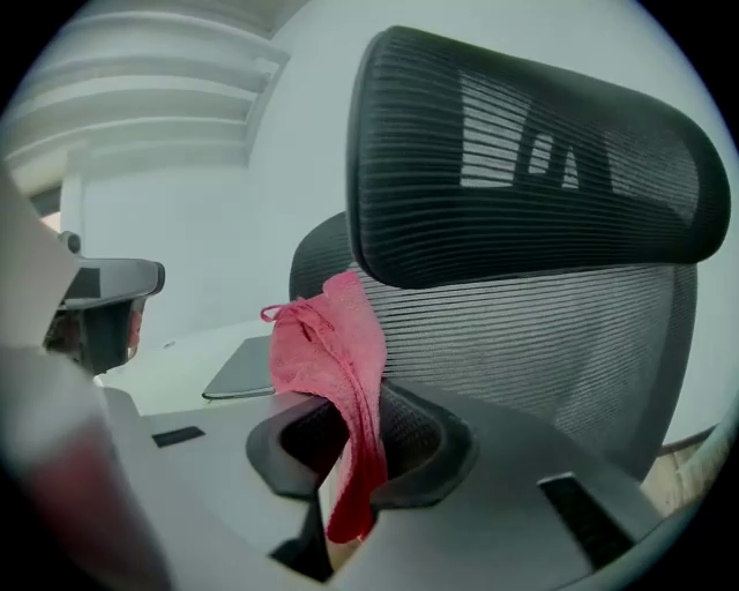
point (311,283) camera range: 5.7 in
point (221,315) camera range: 25.3 in
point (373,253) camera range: 2.7 in
